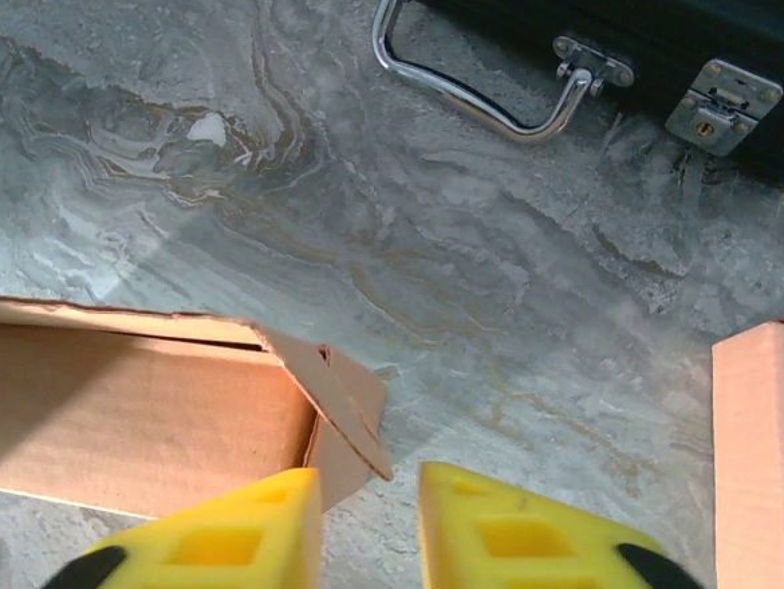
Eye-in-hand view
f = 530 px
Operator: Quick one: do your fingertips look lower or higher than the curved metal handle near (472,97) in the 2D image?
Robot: Lower.
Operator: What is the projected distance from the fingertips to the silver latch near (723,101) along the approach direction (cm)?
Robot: 13.0 cm.
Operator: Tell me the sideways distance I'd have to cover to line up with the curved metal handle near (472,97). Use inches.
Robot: Right: 1.9 in.
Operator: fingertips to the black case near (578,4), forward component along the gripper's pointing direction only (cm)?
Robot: 15.6 cm.
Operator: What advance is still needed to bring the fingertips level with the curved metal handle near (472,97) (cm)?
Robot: 18.0 cm.
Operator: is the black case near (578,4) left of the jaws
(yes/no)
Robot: No.
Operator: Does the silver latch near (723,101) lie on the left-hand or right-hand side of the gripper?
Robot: Right.
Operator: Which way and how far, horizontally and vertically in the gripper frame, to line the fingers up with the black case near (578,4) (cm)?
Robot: Right: 8.1 cm, up: 8.7 cm.
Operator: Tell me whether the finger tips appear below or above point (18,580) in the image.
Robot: Above.
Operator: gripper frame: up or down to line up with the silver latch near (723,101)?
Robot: Up.
